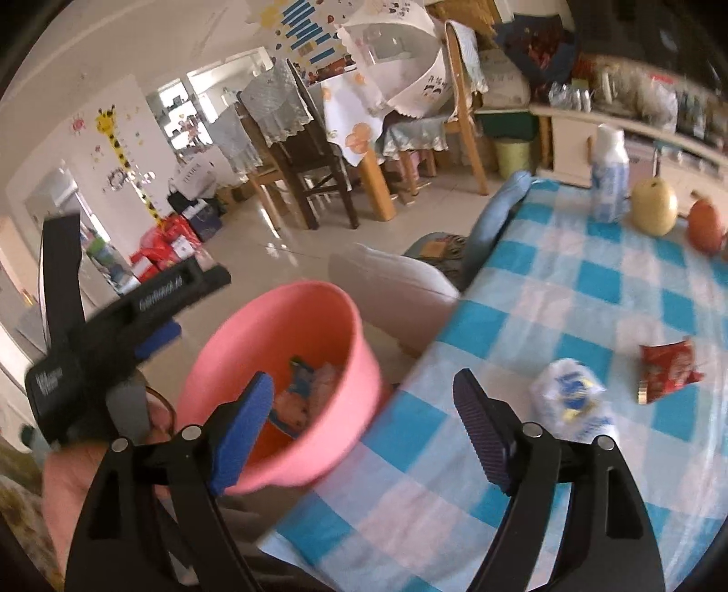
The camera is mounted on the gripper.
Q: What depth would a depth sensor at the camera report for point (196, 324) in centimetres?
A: Roughly 141.9 centimetres
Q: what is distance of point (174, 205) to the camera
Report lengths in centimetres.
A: Roughly 234.9 centimetres
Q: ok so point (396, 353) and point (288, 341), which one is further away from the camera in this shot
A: Point (396, 353)
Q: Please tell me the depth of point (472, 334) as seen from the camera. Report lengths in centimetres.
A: Roughly 24.2 centimetres
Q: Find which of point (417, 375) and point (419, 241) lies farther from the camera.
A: Point (419, 241)
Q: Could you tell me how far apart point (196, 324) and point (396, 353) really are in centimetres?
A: Roughly 136.3 centimetres
